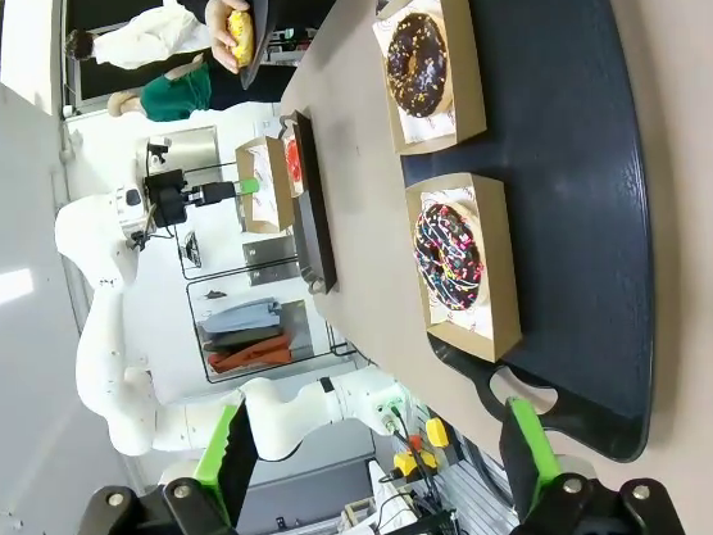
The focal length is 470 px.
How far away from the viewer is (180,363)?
420.5cm

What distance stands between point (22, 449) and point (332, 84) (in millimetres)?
2818

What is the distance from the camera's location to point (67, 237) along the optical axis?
690 millimetres

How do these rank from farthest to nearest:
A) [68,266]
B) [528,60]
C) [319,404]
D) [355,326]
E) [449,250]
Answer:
[68,266]
[319,404]
[355,326]
[449,250]
[528,60]

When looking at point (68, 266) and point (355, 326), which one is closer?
point (355, 326)

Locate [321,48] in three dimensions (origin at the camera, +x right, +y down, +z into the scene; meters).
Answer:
(-0.062, -0.372, 0.729)

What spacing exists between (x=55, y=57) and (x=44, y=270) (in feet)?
6.610

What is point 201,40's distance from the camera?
2.093 m

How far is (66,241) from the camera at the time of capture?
2.278 feet

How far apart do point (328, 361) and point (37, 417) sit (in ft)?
9.196

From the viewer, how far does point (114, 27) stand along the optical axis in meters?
3.497

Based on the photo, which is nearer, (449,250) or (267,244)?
(449,250)

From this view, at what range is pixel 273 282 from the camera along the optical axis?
4.447 metres

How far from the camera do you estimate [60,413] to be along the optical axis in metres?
2.868

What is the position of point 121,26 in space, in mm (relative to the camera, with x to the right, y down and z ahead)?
(-2176, -2229, 3511)

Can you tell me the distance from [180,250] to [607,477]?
4.311m

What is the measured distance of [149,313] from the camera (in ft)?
13.504

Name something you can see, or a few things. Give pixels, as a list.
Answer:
- yellow donut (240, 36)
